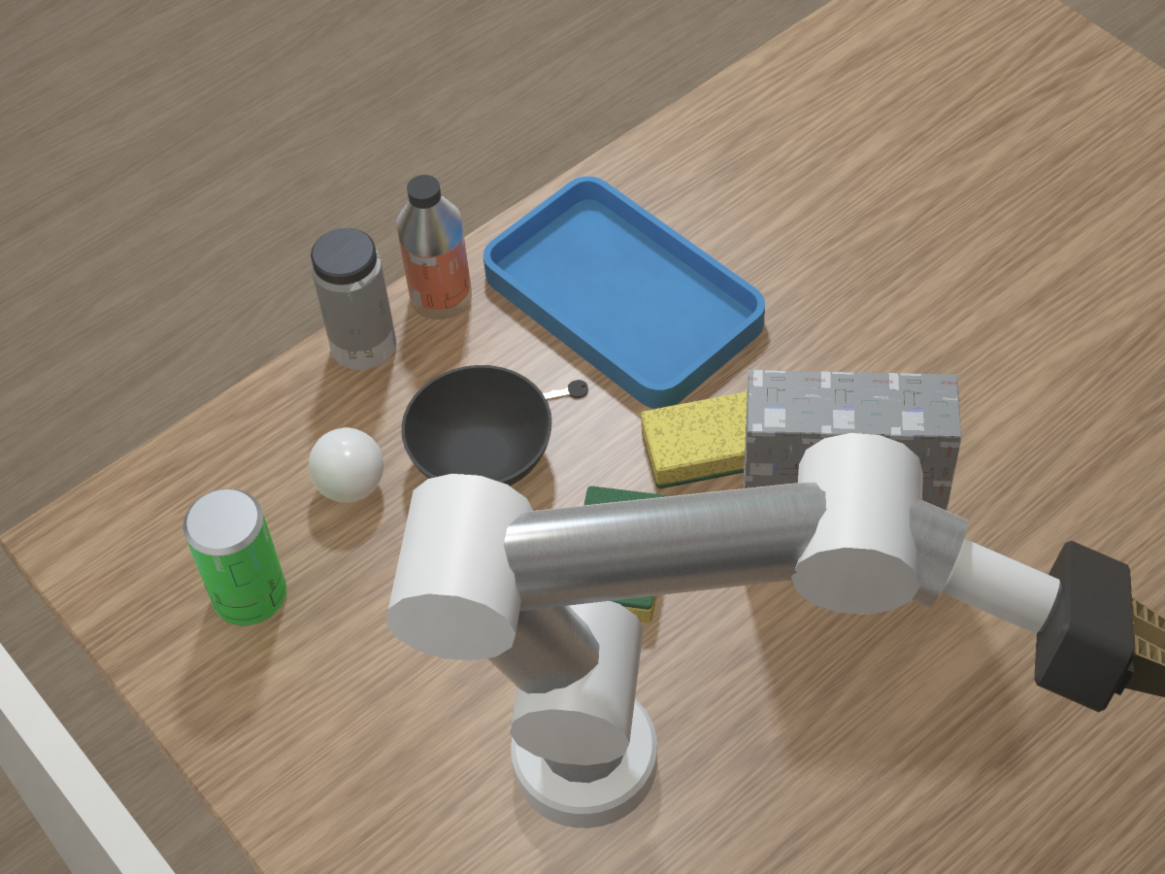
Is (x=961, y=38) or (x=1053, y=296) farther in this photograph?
(x=961, y=38)

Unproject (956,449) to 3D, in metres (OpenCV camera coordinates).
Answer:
(0.293, 0.009, 1.478)

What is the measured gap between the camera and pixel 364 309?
171.5cm

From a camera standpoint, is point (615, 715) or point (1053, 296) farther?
point (1053, 296)

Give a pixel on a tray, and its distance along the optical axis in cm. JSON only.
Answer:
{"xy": [624, 291], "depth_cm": 182.8}

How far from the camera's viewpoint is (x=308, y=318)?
304.7 cm

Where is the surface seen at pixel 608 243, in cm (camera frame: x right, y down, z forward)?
(2.5, -19.1, 186.5)

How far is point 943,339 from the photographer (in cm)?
178.0

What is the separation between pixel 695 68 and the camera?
334.2cm

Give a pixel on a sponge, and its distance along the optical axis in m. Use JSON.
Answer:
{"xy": [696, 440], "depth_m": 1.687}

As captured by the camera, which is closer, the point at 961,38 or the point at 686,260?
the point at 686,260

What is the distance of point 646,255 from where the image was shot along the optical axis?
1.853m

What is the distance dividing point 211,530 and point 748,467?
0.441m

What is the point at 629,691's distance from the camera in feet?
4.599

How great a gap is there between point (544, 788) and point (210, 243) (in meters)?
1.861

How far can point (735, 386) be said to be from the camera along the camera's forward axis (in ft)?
5.771

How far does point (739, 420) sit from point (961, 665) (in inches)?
11.64

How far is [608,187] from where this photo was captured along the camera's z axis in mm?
1872

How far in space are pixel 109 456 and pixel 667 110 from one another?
1.292m
